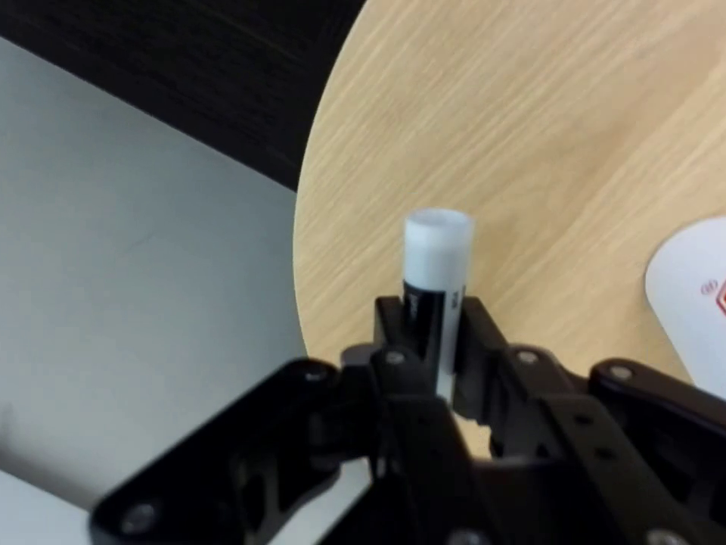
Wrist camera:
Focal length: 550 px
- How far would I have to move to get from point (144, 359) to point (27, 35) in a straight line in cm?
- 91.0 centimeters
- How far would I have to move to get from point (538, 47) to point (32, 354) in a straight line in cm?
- 52.3 centimeters
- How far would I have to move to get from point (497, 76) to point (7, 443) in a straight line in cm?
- 48.3 centimeters
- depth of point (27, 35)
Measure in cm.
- I'd say 111.6 centimeters.
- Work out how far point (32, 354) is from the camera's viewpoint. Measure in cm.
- Its depth is about 53.5 centimeters.
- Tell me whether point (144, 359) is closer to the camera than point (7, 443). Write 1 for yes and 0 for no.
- 0
